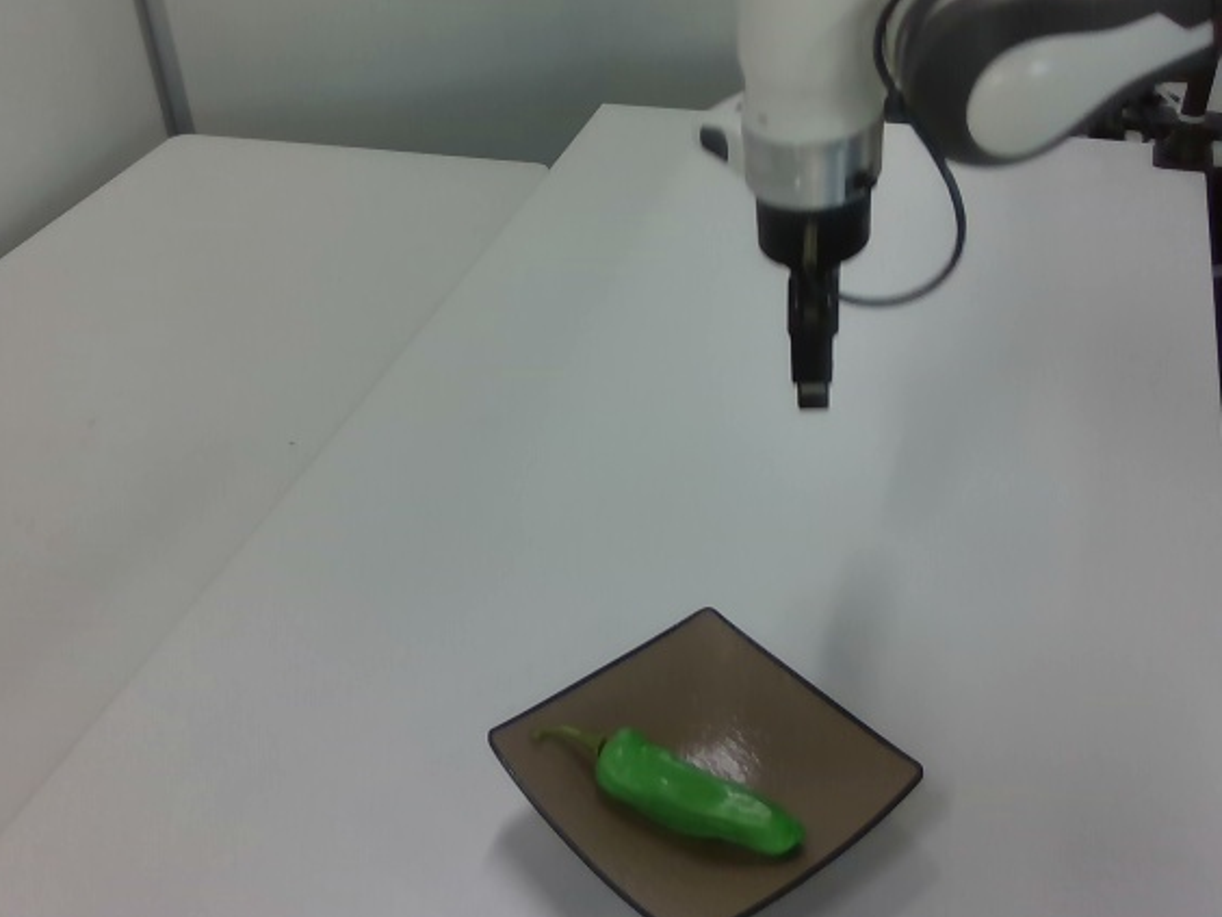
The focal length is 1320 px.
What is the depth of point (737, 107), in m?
0.879
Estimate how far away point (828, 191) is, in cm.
83.2
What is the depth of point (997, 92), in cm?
69.5
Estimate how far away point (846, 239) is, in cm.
86.9
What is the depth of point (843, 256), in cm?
87.8
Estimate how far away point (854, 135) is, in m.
0.809
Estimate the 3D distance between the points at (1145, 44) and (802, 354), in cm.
28.1
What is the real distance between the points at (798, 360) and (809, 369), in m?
0.015
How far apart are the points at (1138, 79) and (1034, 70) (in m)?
0.069
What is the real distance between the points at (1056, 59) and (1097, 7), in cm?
3.3
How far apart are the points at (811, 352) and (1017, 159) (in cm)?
19.8
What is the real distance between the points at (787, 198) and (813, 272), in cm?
6.3
